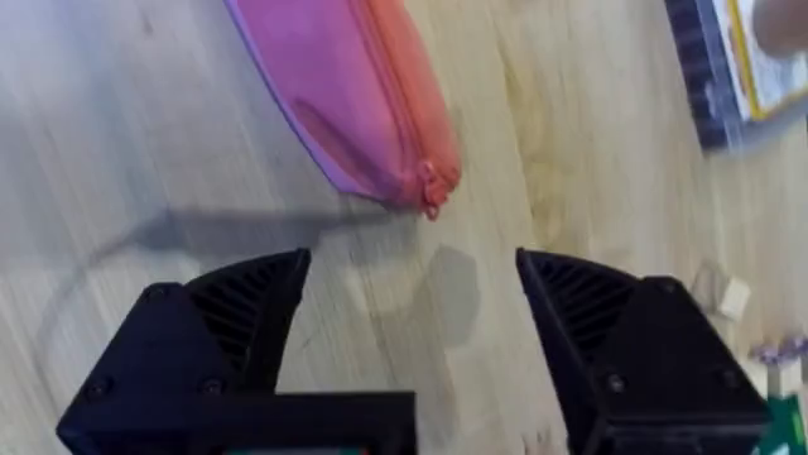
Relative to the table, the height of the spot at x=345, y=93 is 7.9 centimetres.
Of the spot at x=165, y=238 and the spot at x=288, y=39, the spot at x=288, y=39 is higher.
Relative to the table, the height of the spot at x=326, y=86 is 7.3 centimetres.
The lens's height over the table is 29.3 centimetres.
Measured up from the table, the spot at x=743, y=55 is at 3.5 centimetres.
